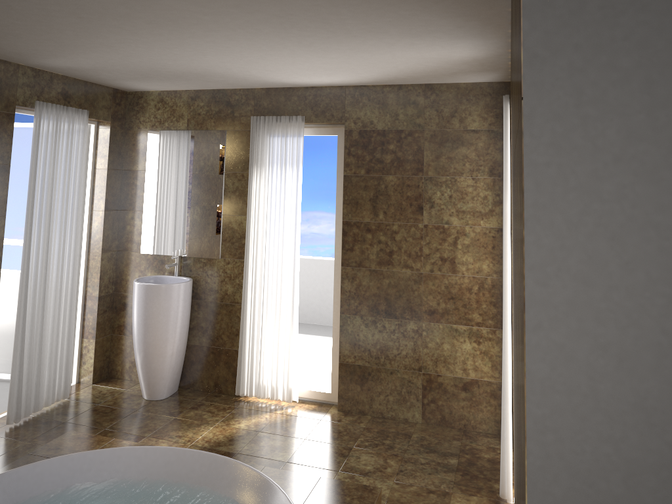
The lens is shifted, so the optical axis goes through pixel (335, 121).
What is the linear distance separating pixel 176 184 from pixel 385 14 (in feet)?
9.75

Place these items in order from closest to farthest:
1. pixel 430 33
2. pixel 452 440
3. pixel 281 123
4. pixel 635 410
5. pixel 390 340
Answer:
pixel 635 410, pixel 430 33, pixel 452 440, pixel 390 340, pixel 281 123

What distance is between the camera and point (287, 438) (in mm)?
3820

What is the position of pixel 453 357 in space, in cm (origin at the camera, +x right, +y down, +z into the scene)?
(85, 171, 410)

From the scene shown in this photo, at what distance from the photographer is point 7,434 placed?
3.76 meters

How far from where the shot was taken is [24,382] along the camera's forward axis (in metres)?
3.99

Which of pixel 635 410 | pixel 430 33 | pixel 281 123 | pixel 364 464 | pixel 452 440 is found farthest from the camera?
pixel 281 123

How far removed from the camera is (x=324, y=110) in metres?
4.60

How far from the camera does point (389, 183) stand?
4377mm

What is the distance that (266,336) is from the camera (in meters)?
4.48

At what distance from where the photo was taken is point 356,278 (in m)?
4.37

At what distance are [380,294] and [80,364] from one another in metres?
2.63

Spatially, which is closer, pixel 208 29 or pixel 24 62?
pixel 208 29

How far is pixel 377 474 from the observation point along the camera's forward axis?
3.37 m

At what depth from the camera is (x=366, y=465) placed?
347cm

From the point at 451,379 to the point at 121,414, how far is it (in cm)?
242

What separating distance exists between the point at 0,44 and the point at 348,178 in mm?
2543

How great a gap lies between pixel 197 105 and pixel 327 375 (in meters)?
2.71

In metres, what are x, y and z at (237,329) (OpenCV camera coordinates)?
(-0.80, 1.69, 4.60)

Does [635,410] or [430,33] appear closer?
[635,410]

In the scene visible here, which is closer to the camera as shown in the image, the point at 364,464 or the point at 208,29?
the point at 208,29

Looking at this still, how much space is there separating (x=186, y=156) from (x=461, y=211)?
7.74 ft

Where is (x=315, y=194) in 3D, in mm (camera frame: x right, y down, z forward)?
(-707, 2499, 19405)
